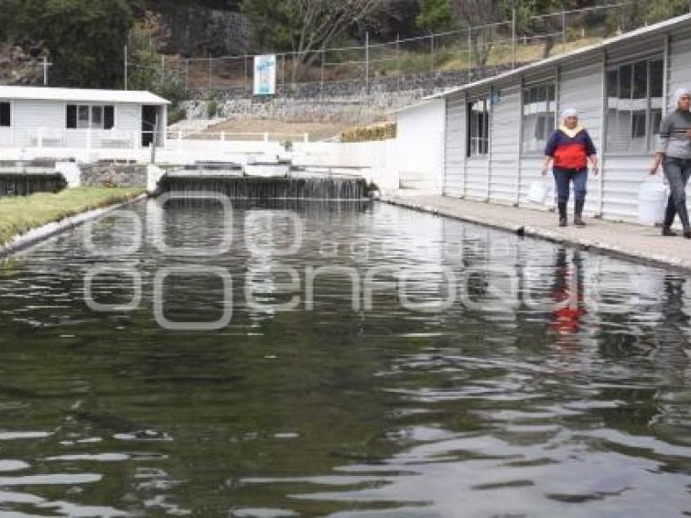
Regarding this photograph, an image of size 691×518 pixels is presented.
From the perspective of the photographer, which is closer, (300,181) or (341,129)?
(300,181)

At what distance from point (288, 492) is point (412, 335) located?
4278mm

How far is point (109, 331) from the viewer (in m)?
8.88

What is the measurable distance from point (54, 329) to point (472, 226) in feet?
51.1

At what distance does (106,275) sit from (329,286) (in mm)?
2940

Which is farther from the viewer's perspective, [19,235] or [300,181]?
[300,181]

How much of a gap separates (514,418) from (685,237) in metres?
12.8

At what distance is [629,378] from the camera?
22.9 ft

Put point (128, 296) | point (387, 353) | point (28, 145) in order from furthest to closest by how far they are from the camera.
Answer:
1. point (28, 145)
2. point (128, 296)
3. point (387, 353)

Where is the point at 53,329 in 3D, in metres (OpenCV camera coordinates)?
(-2.33, 0.57, 8.96)

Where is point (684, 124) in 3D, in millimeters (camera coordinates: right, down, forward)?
(5119, -2027, 17015)

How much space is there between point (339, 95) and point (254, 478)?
7012cm

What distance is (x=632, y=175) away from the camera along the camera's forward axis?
853 inches

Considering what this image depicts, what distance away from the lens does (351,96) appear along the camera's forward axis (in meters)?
73.2

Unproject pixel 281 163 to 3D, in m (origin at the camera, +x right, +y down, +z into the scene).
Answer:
(-2.88, -4.30, 50.59)

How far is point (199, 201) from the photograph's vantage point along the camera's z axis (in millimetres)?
39767

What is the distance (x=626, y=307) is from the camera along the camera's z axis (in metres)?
10.5

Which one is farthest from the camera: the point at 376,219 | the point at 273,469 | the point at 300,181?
the point at 300,181

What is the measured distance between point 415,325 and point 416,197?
95.0 ft

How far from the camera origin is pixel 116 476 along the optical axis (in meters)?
4.77

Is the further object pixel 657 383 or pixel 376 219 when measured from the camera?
pixel 376 219

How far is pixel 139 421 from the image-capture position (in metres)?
5.75

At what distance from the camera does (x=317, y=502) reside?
14.5 ft
